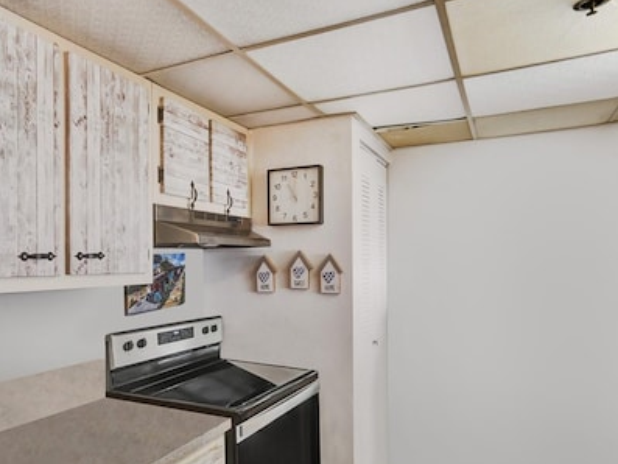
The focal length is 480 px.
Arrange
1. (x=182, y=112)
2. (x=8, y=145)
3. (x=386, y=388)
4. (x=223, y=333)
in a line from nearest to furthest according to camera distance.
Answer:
1. (x=8, y=145)
2. (x=182, y=112)
3. (x=223, y=333)
4. (x=386, y=388)

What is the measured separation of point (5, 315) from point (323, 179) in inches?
66.3

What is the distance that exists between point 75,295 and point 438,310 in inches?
90.7

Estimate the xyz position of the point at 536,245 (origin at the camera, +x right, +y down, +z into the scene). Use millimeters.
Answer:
(1353, 92, 3119)

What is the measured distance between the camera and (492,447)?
3.12 meters

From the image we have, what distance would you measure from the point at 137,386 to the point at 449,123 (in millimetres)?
2173

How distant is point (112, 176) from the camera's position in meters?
1.69

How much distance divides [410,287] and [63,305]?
7.42 feet

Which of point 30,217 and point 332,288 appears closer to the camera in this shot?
point 30,217

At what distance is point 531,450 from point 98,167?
9.74 ft

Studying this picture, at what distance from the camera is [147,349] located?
2.17m

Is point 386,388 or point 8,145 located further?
point 386,388

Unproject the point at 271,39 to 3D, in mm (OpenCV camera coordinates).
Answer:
(-142, -677, 1755)

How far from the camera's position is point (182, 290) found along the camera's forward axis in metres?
2.59

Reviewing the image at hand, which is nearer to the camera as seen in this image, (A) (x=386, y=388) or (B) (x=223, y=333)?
(B) (x=223, y=333)

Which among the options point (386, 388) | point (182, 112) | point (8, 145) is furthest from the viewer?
point (386, 388)

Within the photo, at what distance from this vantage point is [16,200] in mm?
1313

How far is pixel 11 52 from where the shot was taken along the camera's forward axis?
4.38 feet

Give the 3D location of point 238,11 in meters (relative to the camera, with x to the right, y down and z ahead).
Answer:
(-0.23, -0.69, 1.55)

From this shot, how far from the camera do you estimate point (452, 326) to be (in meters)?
3.25

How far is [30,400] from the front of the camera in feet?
5.24

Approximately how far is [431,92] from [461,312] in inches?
59.4

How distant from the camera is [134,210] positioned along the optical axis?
70.3 inches
